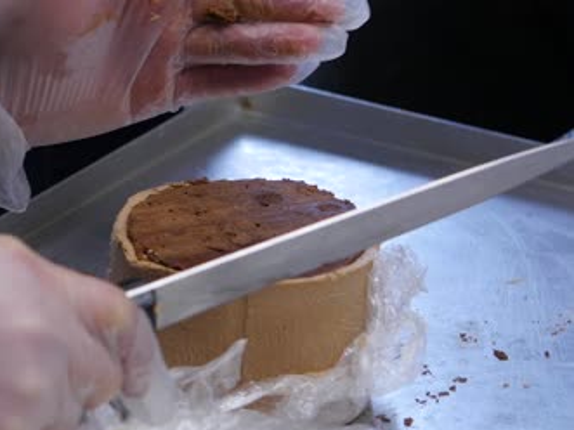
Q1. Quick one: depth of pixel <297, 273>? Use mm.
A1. 1031 mm

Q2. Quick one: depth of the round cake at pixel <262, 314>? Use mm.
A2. 1063 mm

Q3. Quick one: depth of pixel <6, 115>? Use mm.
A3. 1197 mm

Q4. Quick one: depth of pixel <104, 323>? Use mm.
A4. 934 mm

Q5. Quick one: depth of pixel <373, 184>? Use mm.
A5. 1374 mm

